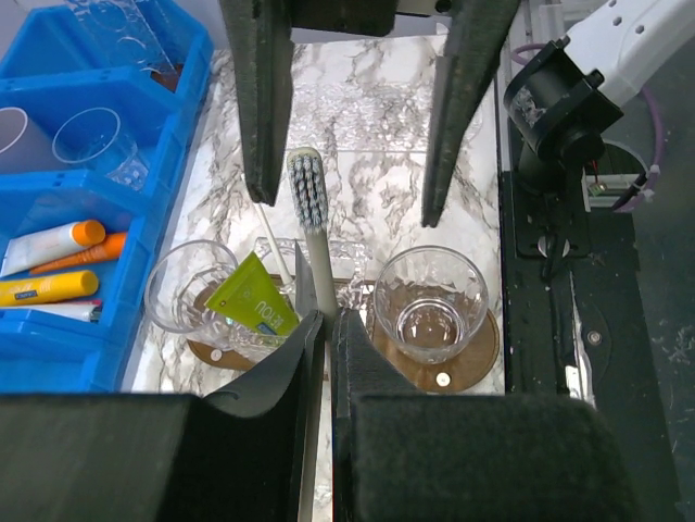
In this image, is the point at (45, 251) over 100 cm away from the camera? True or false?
False.
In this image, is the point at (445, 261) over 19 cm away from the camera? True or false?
True.
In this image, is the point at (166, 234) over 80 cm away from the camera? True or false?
False.
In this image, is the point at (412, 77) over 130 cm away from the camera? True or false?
False.
